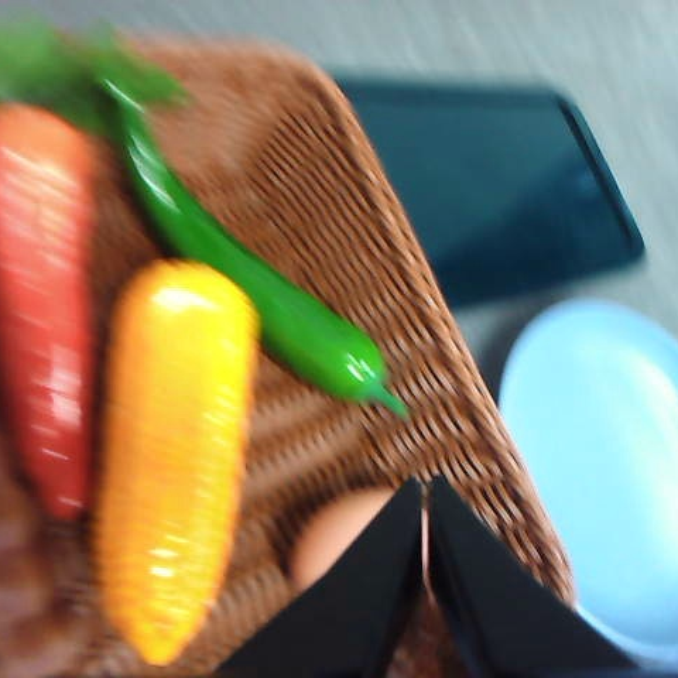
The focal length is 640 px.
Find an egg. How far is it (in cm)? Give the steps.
Location: (341, 521)
Edge pixels: (289, 578), (368, 489)
Apparent span = √((368 - 289)² + (578 - 489)²) = 119 px
Real span ≈ 4.5 cm
Depth = focal length · real span / apparent span = 640 · 4.5 / 119 = 24.2 cm
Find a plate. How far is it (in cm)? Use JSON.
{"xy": [630, 444], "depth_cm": 40.8}
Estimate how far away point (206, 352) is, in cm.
22.9
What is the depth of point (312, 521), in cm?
25.0
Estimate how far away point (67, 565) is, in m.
0.218
